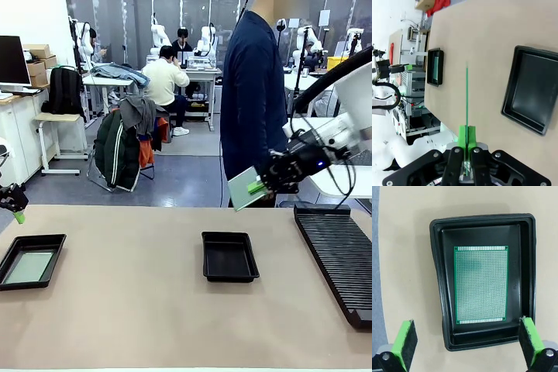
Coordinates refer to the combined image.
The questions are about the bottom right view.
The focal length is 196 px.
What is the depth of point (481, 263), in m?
0.28
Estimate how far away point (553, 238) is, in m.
0.29
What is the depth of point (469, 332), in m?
0.29
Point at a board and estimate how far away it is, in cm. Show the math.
Location: (481, 284)
Opposite edges: (454, 285), (507, 284)
Apparent size = sqrt((507 - 454)**2 + (285 - 284)**2) = 53 px
True size ~ 7.9 cm
Depth = focal length * true size / apparent size = 196 * 7.9 / 53 = 29.2 cm
